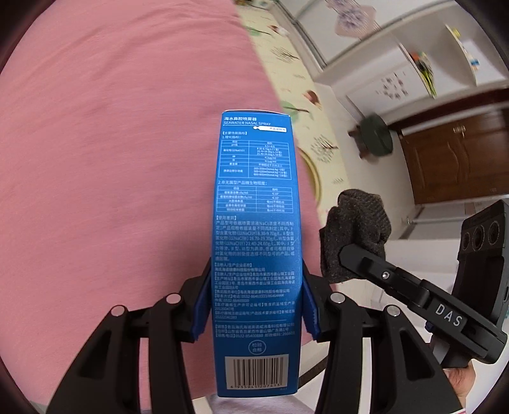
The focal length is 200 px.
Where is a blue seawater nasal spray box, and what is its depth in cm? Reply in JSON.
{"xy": [257, 255], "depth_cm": 8.8}
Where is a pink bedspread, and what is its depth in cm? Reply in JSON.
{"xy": [115, 94], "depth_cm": 17.4}
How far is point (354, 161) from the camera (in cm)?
125.6
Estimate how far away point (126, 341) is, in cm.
4.9
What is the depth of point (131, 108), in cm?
18.6
